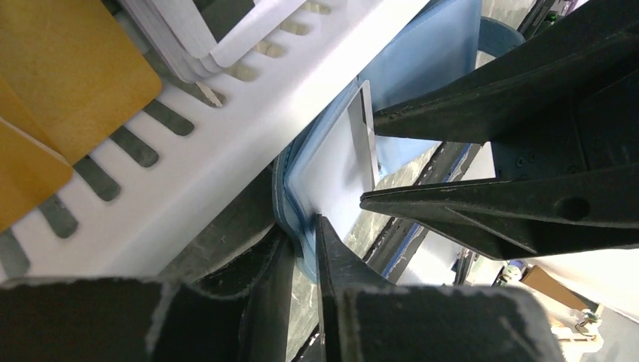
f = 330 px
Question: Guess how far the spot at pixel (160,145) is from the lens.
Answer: Approximately 6.7 cm

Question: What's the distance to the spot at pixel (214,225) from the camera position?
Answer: Approximately 12.5 cm

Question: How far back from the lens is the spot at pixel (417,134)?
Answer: Approximately 17.1 cm

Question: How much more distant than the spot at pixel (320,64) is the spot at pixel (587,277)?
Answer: Approximately 181.2 cm

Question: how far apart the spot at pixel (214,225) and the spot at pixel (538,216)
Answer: Approximately 11.8 cm

